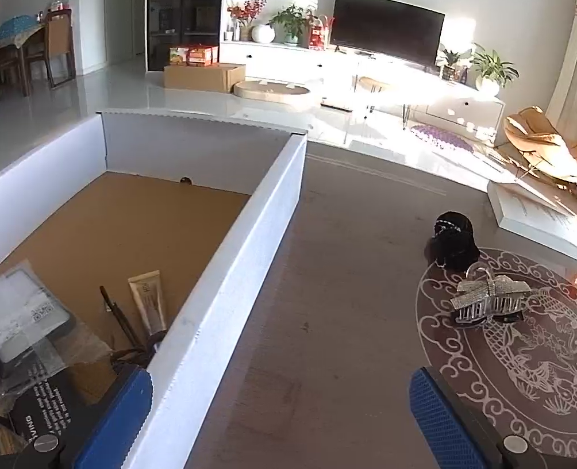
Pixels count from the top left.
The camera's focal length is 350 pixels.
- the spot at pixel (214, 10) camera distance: 270.9 cm
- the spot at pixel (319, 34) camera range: 262.7 cm
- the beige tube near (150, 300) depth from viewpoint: 31.2 cm
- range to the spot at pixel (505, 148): 222.3 cm
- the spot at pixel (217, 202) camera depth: 45.5 cm
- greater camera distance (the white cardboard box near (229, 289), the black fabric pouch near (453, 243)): the black fabric pouch
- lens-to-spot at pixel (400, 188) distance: 56.4 cm
